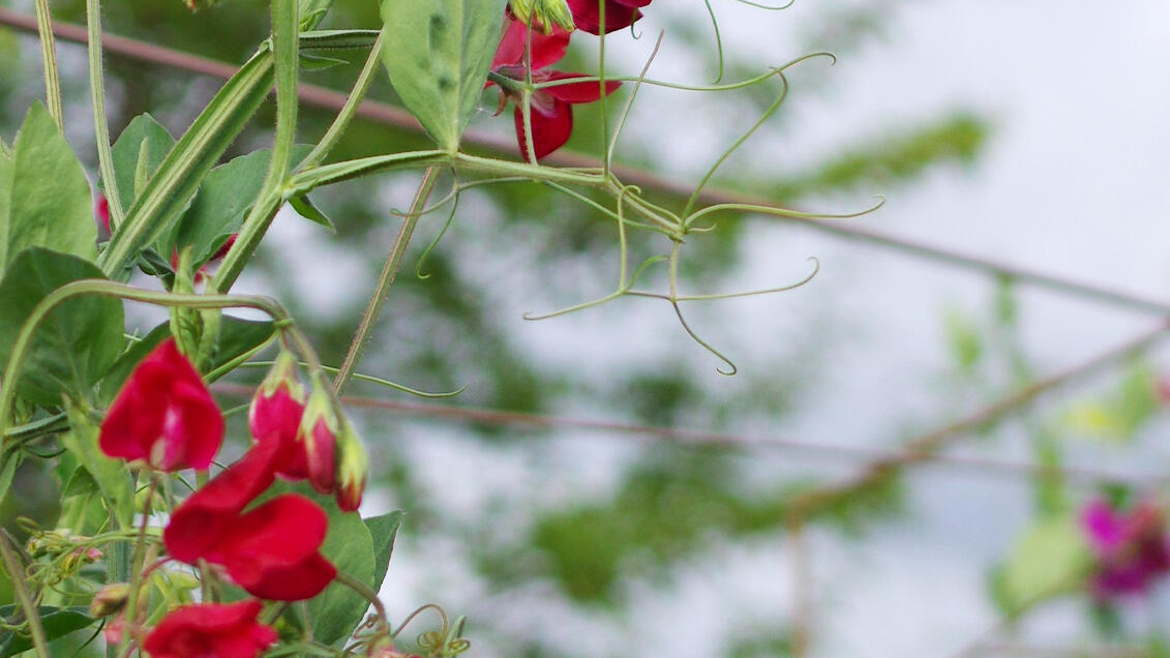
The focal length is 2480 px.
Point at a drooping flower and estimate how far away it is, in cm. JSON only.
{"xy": [253, 531], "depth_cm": 54.7}
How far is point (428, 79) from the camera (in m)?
0.582
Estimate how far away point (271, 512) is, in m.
0.547
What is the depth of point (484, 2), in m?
0.579
